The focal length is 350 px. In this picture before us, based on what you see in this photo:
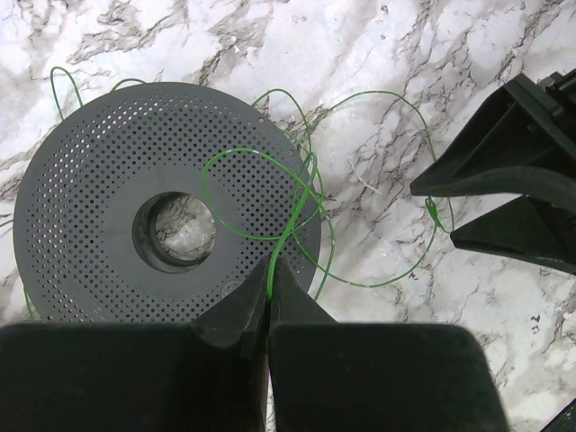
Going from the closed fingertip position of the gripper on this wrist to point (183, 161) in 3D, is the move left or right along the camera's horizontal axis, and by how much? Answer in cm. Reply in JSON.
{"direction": "left", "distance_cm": 6.5}

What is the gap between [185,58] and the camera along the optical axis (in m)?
0.297

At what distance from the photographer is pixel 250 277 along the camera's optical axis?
11.7 cm

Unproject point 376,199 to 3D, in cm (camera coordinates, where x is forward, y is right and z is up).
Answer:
(32.1, 7.8, 1.9)

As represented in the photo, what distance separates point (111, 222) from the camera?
9.06 inches

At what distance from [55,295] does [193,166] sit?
0.406 feet

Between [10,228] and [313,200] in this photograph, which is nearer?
[313,200]

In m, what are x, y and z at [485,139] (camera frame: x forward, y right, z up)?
(0.185, 0.103, 0.043)

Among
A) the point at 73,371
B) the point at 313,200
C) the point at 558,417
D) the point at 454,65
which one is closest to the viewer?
the point at 73,371

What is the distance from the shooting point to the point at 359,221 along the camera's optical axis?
32.0 cm

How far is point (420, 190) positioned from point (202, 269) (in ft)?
0.500

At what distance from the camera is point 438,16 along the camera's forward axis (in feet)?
1.061

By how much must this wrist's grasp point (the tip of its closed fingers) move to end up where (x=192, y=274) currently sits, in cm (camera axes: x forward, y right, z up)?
(8.9, -6.0, -1.7)

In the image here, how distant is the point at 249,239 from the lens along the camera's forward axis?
0.241 metres

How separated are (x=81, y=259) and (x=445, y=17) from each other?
365 mm

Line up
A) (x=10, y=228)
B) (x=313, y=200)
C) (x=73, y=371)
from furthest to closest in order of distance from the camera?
(x=10, y=228)
(x=313, y=200)
(x=73, y=371)

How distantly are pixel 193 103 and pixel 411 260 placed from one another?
230 mm

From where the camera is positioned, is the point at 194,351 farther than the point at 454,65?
No

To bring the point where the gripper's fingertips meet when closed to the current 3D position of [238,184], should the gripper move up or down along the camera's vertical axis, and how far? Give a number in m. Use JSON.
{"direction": "up", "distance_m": 0.043}

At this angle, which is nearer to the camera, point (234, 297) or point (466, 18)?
point (234, 297)

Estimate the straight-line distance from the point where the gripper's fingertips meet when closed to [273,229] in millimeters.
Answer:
95

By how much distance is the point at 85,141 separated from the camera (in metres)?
0.226

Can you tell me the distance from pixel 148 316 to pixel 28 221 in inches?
3.84

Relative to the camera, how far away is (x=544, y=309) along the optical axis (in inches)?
13.60

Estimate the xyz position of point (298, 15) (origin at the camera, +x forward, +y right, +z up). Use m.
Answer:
(0.308, 0.006, 0.180)

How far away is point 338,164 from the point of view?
12.44 inches

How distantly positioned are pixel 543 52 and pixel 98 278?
43.5cm
